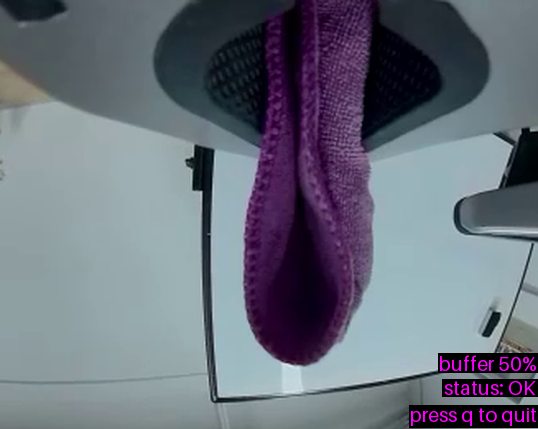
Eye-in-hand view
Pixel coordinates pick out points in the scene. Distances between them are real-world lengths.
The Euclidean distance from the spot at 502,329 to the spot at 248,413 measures 5 feet.
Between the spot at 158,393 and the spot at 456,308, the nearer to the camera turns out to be the spot at 456,308.
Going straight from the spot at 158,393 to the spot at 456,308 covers 5 feet.
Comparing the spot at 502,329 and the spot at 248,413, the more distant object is the spot at 248,413.
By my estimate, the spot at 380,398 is 5 feet from the camera.
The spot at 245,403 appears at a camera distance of 5 feet.
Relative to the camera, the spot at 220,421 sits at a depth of 4 feet.
